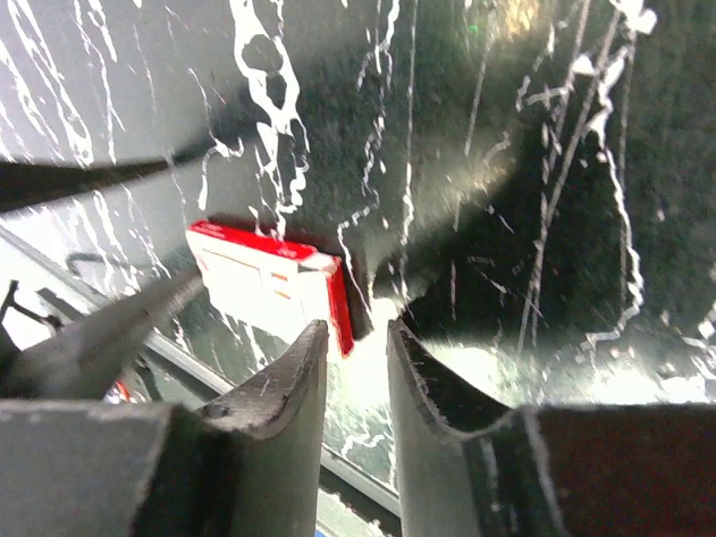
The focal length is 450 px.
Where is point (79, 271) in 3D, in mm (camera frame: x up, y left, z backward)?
(-3, 222, -356)

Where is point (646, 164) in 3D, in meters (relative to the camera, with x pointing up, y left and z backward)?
(0.020, -0.056, -0.085)

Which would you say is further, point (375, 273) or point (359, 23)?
point (375, 273)

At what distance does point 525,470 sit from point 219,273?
16.7 cm

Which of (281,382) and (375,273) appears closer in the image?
(281,382)

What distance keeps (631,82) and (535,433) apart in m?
0.076

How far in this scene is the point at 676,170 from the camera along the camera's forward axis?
0.082 m

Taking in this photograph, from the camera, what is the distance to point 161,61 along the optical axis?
0.538 ft

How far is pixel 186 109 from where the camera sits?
0.168 m

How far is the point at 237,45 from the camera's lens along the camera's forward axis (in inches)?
5.39

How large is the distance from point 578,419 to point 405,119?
93 mm

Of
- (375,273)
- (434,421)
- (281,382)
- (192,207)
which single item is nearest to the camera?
(434,421)

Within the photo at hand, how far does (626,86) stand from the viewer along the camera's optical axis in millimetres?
81

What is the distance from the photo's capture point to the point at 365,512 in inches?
9.33

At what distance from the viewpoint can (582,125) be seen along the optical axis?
0.290ft

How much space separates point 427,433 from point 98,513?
4.5cm

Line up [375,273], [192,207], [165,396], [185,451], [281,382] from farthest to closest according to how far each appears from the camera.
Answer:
1. [165,396]
2. [192,207]
3. [375,273]
4. [281,382]
5. [185,451]

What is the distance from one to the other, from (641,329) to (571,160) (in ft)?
0.139

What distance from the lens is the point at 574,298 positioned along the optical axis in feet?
0.348

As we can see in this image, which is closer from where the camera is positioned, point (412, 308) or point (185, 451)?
point (185, 451)

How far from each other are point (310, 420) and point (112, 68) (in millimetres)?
173

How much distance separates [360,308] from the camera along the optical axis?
0.519ft

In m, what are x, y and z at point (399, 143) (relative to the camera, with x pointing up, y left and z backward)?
(0.033, -0.011, -0.117)
